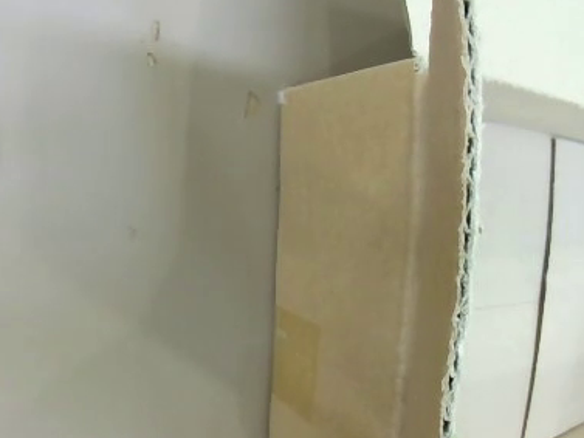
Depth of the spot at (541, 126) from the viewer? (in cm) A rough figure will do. 33
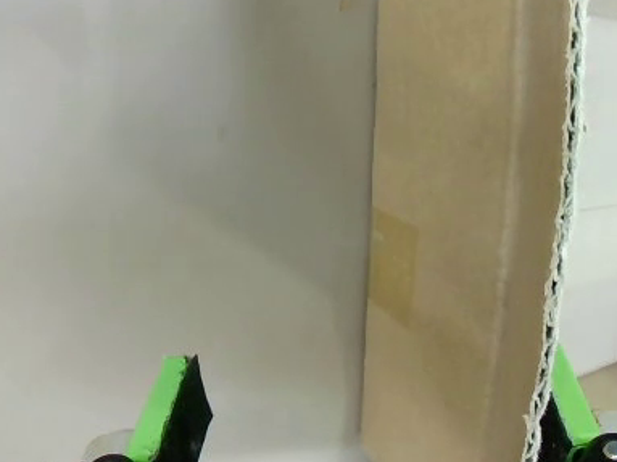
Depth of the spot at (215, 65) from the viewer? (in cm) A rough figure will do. 24
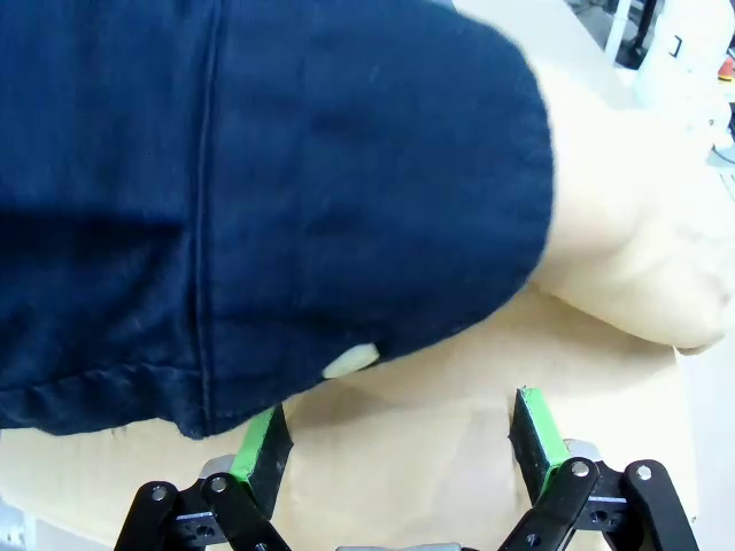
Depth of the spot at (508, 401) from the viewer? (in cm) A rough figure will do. 14
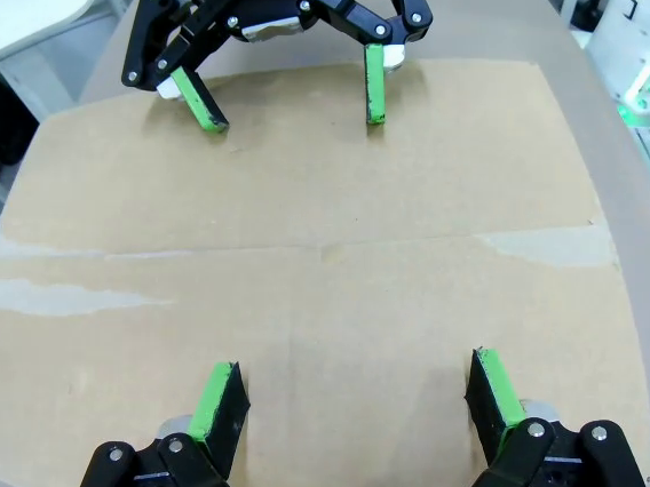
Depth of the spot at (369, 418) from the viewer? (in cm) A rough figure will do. 14
